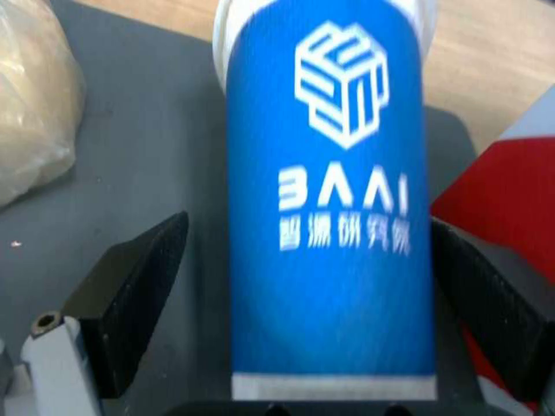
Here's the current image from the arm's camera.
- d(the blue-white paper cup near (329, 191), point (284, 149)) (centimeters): 1.5
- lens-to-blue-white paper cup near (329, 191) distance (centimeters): 7.4
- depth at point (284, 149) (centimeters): 7.8
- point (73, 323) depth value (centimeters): 6.8
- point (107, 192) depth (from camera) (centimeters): 12.4
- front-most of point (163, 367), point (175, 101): point (163, 367)
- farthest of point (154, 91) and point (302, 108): point (154, 91)
